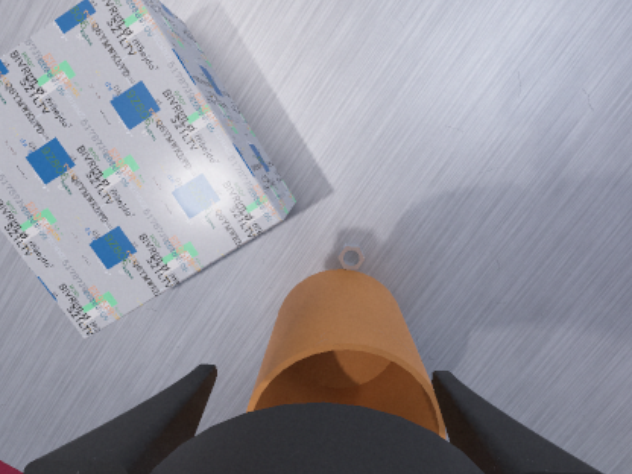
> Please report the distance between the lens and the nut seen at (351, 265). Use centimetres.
28.1 centimetres
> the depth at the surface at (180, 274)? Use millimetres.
212 millimetres
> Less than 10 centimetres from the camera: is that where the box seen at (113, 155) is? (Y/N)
N
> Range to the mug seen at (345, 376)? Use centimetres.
30.1 centimetres
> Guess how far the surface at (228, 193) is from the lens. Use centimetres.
20.3 centimetres
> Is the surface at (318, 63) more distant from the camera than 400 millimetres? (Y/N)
N
